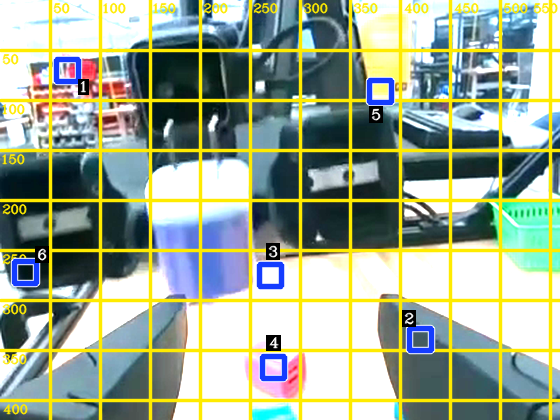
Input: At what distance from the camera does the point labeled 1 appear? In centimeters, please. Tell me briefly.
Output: The camera is 435.4cm from the point labeled 1.
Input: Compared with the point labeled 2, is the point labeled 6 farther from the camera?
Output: Yes.
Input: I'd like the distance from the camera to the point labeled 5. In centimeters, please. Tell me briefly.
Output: Roughly 98.7cm.
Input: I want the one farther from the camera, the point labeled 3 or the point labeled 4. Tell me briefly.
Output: The point labeled 3 is the more distant one.
